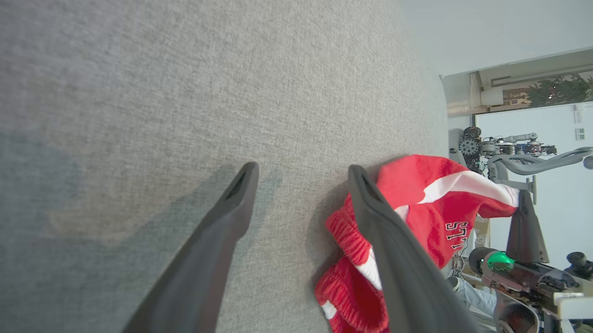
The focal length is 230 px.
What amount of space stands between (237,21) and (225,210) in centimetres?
8.9

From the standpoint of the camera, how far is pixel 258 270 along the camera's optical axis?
0.124 m

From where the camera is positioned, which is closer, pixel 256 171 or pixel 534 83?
pixel 256 171

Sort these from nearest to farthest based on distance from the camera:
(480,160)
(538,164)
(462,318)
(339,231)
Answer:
(462,318) < (339,231) < (538,164) < (480,160)

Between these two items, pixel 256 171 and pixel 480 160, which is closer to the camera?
pixel 256 171

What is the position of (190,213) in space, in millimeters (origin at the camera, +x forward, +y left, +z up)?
(95, 45, -23)

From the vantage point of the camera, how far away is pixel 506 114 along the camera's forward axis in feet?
9.307

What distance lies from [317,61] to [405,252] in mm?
127

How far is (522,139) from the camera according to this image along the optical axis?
7.536 ft

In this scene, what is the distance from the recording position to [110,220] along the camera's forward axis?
0.076m

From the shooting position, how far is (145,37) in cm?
8.0

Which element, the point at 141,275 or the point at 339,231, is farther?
the point at 339,231

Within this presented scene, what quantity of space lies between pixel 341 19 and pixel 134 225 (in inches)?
7.35

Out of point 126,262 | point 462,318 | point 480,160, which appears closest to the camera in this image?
point 462,318

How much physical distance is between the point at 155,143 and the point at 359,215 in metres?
0.082

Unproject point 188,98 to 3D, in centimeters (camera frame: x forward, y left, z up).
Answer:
(9.2, 4.4, 2.5)

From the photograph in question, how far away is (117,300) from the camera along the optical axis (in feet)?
0.259

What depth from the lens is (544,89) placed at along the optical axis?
2.812 m

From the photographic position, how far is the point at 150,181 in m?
0.084

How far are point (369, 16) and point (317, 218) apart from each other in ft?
0.632

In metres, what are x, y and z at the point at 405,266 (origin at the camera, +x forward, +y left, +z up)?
(0.061, -0.030, -0.029)

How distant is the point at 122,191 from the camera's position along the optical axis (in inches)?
3.07

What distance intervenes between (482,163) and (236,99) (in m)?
2.875
